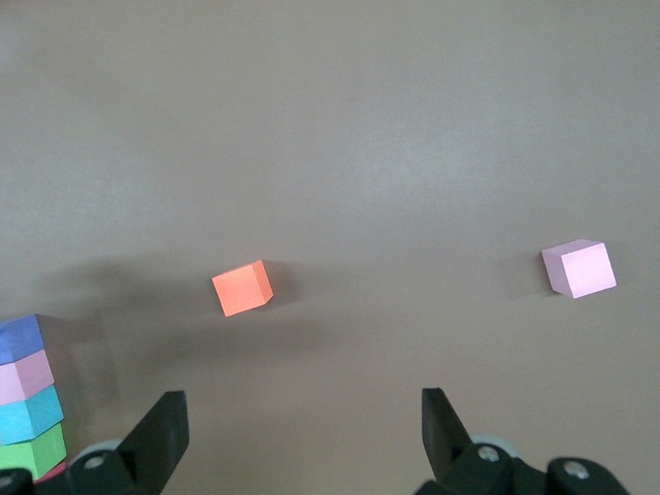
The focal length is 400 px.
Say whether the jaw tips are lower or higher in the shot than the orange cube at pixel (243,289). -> In the shot, the jaw tips appear lower than the orange cube at pixel (243,289).
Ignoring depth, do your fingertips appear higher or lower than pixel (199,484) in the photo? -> In the photo, the fingertips appear higher than pixel (199,484).
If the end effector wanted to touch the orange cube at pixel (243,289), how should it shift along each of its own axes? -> The TCP reaches the orange cube at pixel (243,289) after a tool-frame translation of 11.0 cm to the left, 4.3 cm down and 39.6 cm forward.
